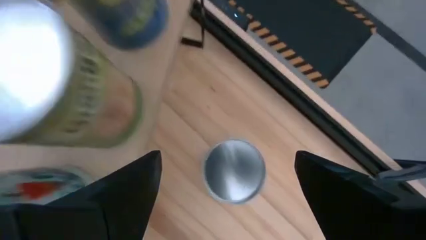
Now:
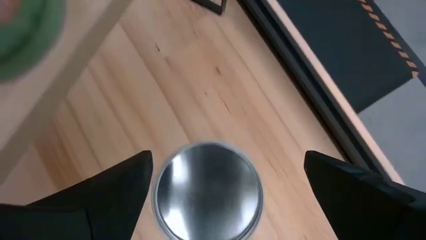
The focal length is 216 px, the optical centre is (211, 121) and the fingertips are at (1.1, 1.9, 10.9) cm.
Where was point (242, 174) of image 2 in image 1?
[251, 159]
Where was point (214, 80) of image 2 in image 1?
[213, 97]
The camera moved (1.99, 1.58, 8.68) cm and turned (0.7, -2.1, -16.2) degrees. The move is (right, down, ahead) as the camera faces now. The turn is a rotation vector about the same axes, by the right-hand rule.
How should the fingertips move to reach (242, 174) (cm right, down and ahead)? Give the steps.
Same point in image 1: (251, 159)
Lens distortion: small
Without the rotation = (251, 159) rotated by (-0.7, 2.1, 16.2) degrees = (247, 173)
Parallax in x = 247 - 242 = 5 px, too small to triangulate
Depth ~ 13.7 cm
Right of the camera = (x - centre x) * depth / focal length = (242 - 211) * 13.7 / 216 = 2.0 cm
Down from the camera = (y - centre y) * depth / focal length = (174 - 121) * 13.7 / 216 = 3.4 cm
Offset = (right, down, depth) - fingertips = (2.0, 3.4, 13.7) - (1.1, 1.9, 10.9) = (0.9, 1.5, 2.8) cm
If I closed now, would that point be between the fingertips? no
